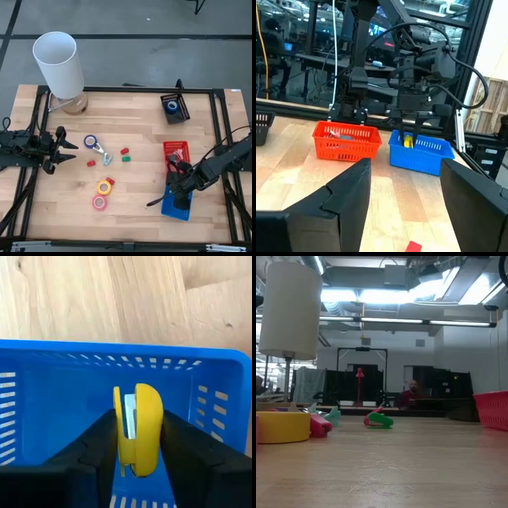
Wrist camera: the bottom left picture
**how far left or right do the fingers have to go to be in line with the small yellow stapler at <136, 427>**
Left 3 mm

